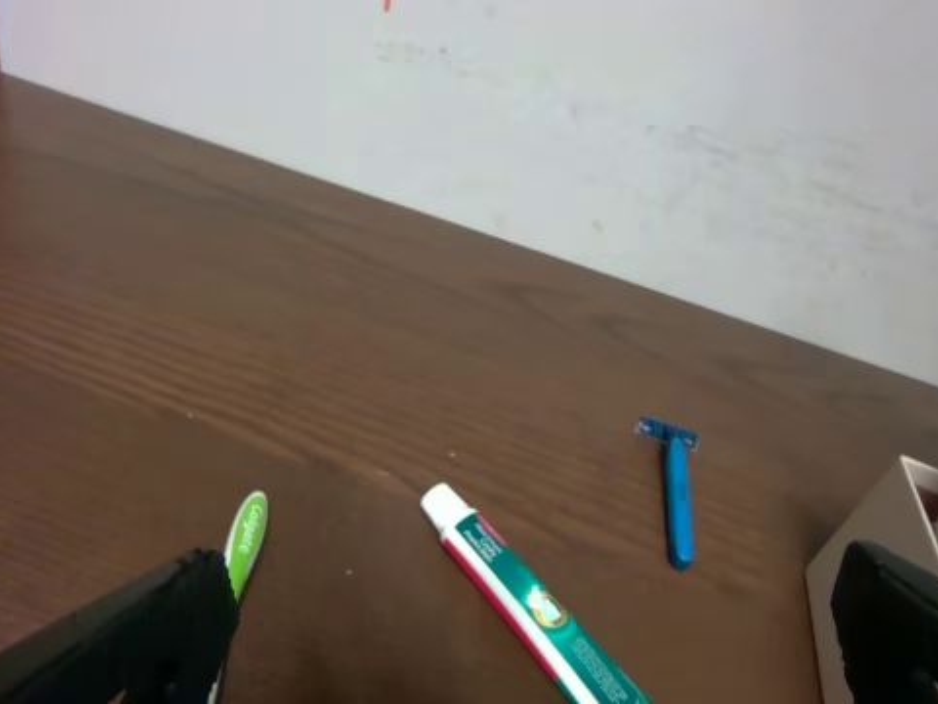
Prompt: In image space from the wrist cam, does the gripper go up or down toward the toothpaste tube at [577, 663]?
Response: down

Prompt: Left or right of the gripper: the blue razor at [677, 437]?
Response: right

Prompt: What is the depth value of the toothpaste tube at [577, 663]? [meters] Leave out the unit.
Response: 0.253

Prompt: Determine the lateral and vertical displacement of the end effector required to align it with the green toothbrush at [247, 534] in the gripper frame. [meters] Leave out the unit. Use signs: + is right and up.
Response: (-0.112, -0.110)

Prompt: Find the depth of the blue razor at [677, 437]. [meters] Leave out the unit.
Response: 0.404

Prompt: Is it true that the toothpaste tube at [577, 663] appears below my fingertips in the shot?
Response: yes

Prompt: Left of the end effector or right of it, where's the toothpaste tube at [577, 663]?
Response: right

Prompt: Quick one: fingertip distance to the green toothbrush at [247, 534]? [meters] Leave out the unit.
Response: 0.204

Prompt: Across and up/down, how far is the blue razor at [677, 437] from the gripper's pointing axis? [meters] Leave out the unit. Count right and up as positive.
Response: (0.100, -0.153)

